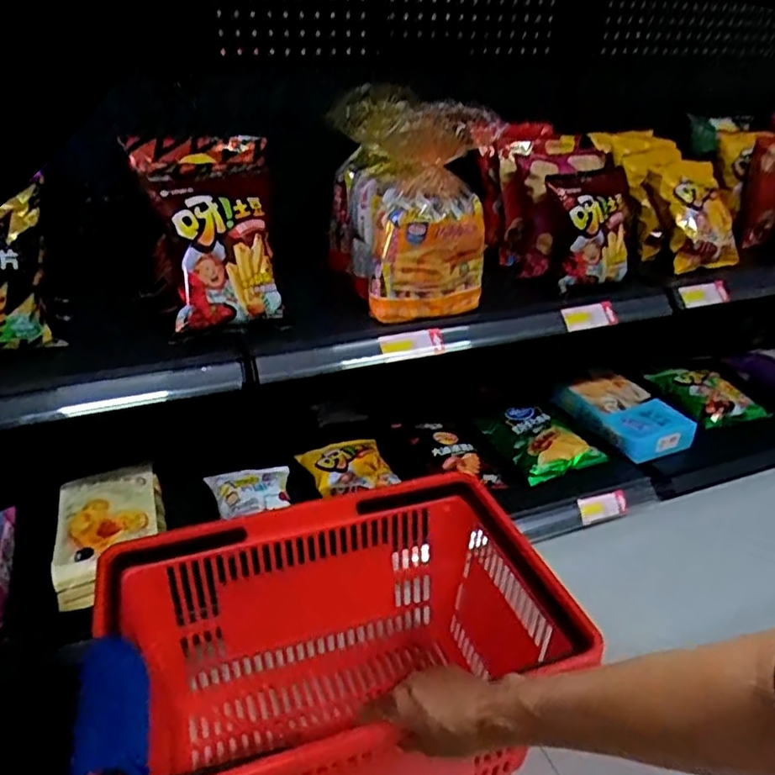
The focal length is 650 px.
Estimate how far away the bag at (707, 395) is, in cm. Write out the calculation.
Edges: (644, 375), (769, 416)
Actual size ≈ 27.1 cm
Apparent size = √((769 − 644)² + (416 − 375)²) = 132 px
Depth = focal length × actual size / apparent size = 650 × 27.1 / 132 = 133.4 cm
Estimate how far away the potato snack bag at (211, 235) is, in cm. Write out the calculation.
Edges: (190, 137), (224, 327)
Actual size ≈ 27.1 cm
Apparent size = √((224 − 190)² + (327 − 137)²) = 193 px
Depth = focal length × actual size / apparent size = 650 × 27.1 / 193 = 91.3 cm
